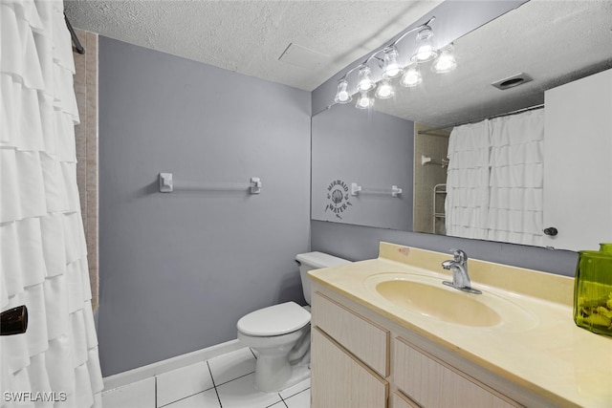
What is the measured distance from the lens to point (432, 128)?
1271 mm

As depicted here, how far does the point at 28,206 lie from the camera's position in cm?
74

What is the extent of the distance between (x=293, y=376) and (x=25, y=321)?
4.94 ft

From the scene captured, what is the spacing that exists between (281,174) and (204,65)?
965 mm

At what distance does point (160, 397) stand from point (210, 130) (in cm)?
173

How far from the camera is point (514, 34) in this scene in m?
1.00

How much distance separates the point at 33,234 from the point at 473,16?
73.7 inches

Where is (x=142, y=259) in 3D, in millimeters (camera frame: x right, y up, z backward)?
(-1064, -360, -1584)

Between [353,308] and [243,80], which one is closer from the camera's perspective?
[353,308]

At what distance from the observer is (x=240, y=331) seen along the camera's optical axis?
145 cm

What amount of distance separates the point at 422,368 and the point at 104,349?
1.81 meters

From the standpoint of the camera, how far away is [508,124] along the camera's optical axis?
1021 mm

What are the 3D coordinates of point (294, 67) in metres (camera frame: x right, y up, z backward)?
(-0.09, 1.02, -1.81)

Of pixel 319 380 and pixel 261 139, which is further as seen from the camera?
pixel 261 139

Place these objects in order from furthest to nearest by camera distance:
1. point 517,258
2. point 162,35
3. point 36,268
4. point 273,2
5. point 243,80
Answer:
point 243,80 > point 162,35 > point 273,2 > point 517,258 > point 36,268

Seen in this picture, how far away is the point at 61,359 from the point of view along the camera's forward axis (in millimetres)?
807

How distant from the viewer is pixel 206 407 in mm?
1391

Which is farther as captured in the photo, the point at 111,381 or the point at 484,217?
the point at 111,381

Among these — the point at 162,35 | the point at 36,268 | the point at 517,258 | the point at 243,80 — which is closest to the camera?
the point at 36,268

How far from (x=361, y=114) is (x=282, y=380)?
186cm

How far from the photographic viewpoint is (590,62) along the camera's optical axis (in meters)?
0.84

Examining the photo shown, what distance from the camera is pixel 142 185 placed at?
1.58m

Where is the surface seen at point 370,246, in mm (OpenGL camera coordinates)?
(443, -289, -1676)
